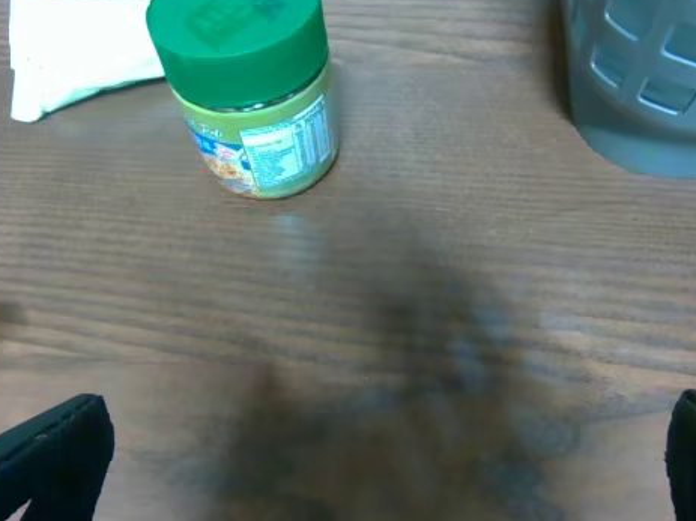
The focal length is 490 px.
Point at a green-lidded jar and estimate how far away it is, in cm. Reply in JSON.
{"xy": [238, 30], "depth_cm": 17.5}
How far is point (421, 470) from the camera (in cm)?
17.0
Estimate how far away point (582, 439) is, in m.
0.17
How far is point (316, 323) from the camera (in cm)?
20.2
